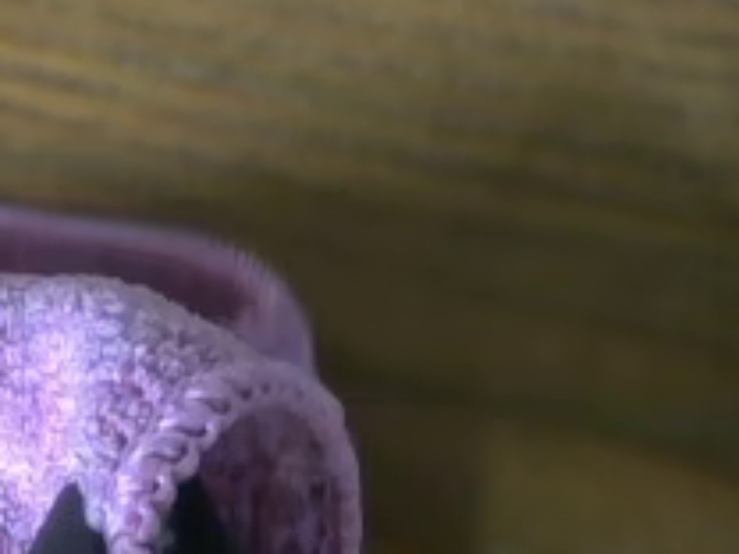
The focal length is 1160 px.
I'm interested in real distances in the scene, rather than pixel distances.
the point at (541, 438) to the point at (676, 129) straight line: 0.05 m
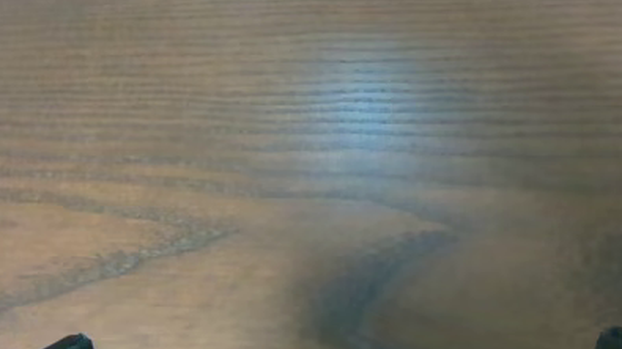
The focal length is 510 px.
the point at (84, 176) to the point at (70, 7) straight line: 0.09 m
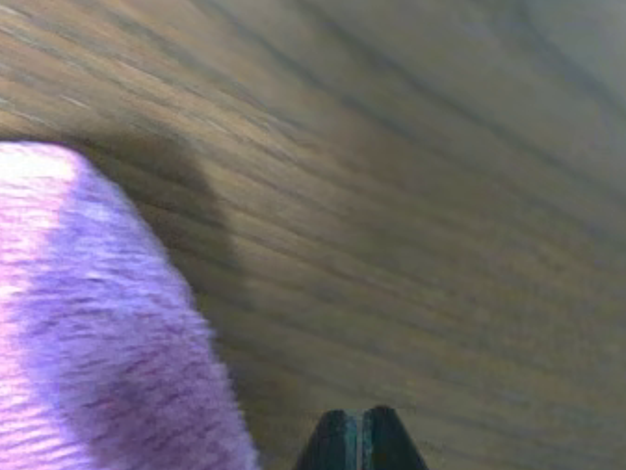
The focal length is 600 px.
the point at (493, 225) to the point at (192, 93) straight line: 0.07 m
